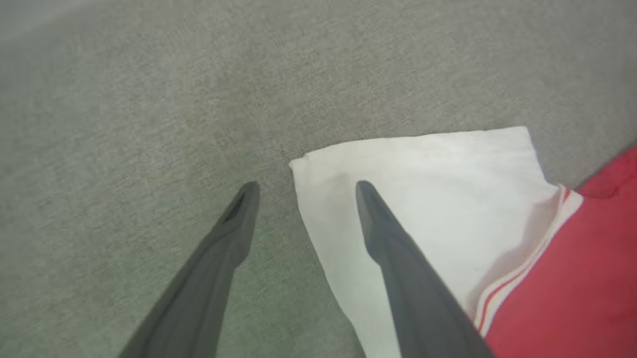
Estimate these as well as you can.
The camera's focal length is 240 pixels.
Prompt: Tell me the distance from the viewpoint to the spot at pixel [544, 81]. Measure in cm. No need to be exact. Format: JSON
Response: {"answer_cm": 15}

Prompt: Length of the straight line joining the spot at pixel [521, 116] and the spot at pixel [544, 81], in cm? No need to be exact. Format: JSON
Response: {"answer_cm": 3}

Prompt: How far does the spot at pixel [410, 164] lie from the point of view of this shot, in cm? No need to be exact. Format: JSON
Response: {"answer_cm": 13}

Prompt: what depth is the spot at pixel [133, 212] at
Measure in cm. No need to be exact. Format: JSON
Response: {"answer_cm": 12}

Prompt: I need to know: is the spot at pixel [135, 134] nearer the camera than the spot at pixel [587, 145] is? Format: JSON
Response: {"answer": true}

